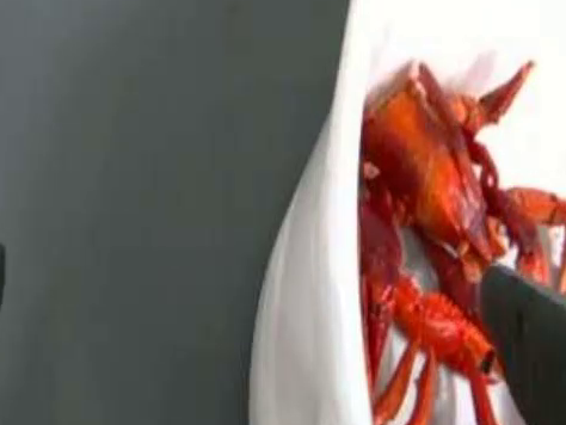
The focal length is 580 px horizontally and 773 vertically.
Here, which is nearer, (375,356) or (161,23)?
(375,356)

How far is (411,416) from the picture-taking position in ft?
0.531

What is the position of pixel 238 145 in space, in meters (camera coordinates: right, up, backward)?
(-0.016, 0.017, -0.205)

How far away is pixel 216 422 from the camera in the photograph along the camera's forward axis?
0.567 ft

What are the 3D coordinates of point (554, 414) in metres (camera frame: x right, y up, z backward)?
(0.046, -0.026, -0.105)

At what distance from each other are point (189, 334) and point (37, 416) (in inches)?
1.93

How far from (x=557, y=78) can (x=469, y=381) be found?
0.094 metres

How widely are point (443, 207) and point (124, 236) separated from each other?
0.310 ft

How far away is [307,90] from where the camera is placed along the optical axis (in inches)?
8.75

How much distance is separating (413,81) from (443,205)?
30 millimetres

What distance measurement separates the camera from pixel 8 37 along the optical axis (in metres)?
0.183

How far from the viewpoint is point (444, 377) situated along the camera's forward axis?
170 millimetres

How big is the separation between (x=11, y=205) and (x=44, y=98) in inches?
1.20

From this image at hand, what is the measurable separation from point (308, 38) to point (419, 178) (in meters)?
0.077

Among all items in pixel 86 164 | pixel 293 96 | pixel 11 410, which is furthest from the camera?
pixel 293 96

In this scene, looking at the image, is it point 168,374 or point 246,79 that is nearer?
point 168,374

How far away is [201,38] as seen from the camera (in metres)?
0.213

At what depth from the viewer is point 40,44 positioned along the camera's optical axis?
0.187 metres

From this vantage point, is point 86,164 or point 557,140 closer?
point 86,164

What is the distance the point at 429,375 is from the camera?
0.538 feet

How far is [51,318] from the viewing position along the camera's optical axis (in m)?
0.163

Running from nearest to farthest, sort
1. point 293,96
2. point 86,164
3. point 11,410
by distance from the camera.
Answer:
point 11,410 → point 86,164 → point 293,96

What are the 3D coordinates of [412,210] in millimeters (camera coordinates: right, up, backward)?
(37, 0, -174)
